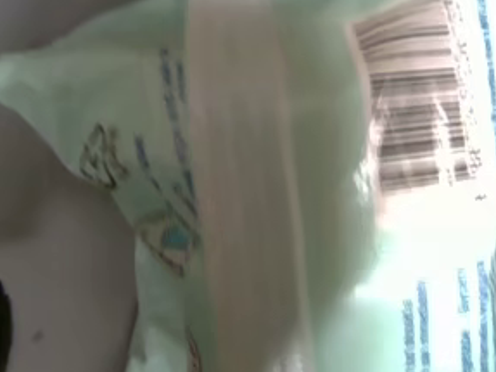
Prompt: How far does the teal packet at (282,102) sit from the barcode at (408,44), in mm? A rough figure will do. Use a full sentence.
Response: The 3D distance between the barcode at (408,44) and the teal packet at (282,102) comes to 16 millimetres.

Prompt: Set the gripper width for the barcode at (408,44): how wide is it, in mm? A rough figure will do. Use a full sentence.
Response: The barcode at (408,44) is approximately 11 millimetres in width.

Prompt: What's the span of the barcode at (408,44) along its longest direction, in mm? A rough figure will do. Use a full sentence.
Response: Judging from the image, the barcode at (408,44) is about 22 millimetres long.

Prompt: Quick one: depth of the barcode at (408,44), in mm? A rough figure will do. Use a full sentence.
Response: The barcode at (408,44) has a depth from the camera of 66 millimetres.

